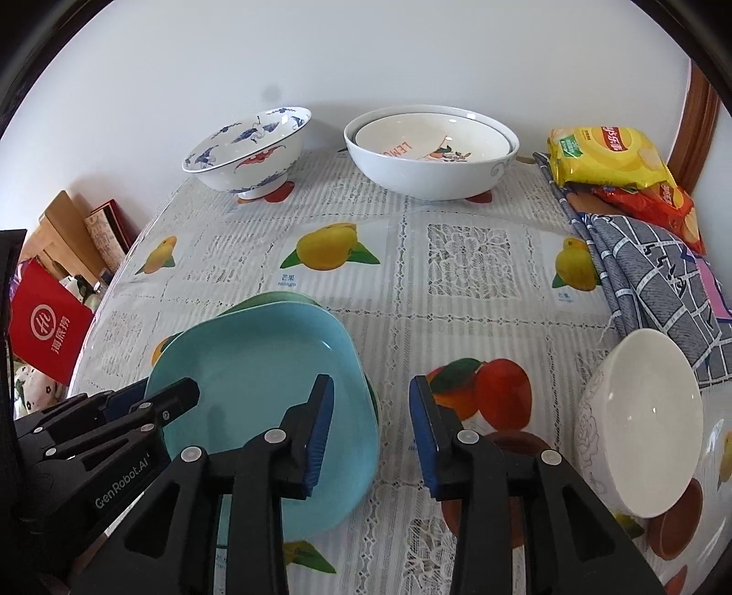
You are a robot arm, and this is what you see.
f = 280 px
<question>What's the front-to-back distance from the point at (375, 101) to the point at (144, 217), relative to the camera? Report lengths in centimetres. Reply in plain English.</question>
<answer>Relative to the point at (375, 101), the point at (144, 217) is further back by 18.2 centimetres.</answer>
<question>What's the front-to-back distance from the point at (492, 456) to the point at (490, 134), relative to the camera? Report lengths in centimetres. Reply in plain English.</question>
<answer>Relative to the point at (492, 456), the point at (490, 134) is further back by 20.9 centimetres.</answer>
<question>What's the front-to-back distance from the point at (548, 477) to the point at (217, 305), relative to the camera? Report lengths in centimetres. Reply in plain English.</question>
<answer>Relative to the point at (548, 477), the point at (217, 305) is further back by 17.9 centimetres.</answer>
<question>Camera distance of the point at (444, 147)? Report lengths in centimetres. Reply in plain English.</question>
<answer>The camera is separated from the point at (444, 147) by 32.6 centimetres.</answer>
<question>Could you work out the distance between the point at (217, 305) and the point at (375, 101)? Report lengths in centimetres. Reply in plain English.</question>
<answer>The actual distance between the point at (217, 305) and the point at (375, 101) is close to 34.9 centimetres.</answer>
